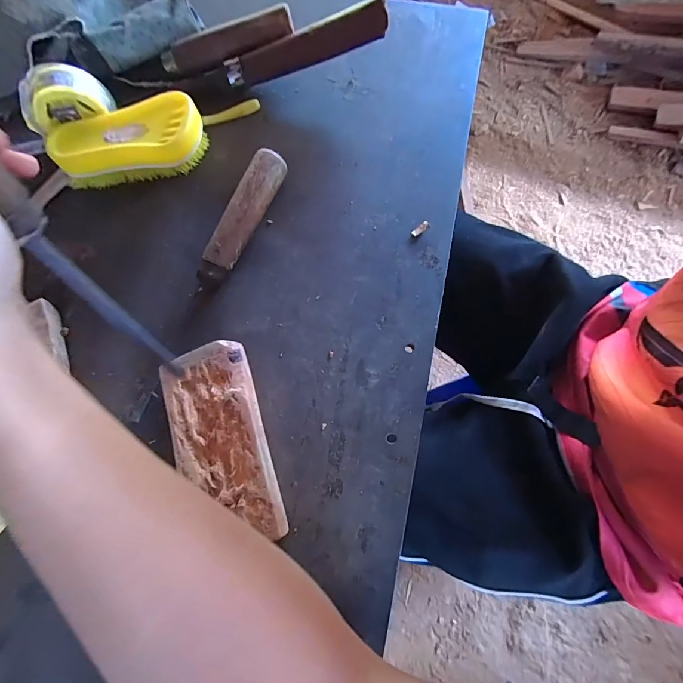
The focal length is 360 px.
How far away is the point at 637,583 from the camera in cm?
32.7

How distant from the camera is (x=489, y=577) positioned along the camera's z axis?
375mm

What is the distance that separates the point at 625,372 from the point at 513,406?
108 millimetres

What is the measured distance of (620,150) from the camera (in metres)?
1.182

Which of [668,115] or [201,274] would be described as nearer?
[201,274]

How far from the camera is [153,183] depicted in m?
0.332

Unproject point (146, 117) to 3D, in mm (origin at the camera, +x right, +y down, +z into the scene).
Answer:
(-164, -189, 306)

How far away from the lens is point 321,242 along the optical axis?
31.2 cm

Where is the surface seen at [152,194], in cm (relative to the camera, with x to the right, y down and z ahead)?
(-17.2, -13.4, 33.0)

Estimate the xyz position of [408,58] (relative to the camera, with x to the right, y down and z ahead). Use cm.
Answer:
(6.8, -28.5, 36.7)

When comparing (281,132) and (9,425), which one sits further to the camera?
(281,132)

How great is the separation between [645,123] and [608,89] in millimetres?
183

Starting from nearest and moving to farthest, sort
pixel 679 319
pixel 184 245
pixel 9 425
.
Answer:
pixel 9 425 < pixel 679 319 < pixel 184 245

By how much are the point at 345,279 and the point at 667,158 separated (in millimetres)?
1458

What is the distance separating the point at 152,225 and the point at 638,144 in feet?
4.936

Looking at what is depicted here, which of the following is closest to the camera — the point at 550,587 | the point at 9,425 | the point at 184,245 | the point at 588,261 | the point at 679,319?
the point at 9,425

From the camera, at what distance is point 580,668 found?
0.818 meters

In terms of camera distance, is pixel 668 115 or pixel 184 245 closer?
pixel 184 245

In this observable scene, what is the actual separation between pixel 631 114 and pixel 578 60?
28.0 cm

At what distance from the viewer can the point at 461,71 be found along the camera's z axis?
357mm

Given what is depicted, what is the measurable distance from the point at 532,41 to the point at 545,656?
1896 mm

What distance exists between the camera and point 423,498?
37.2cm

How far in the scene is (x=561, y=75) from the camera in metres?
1.299
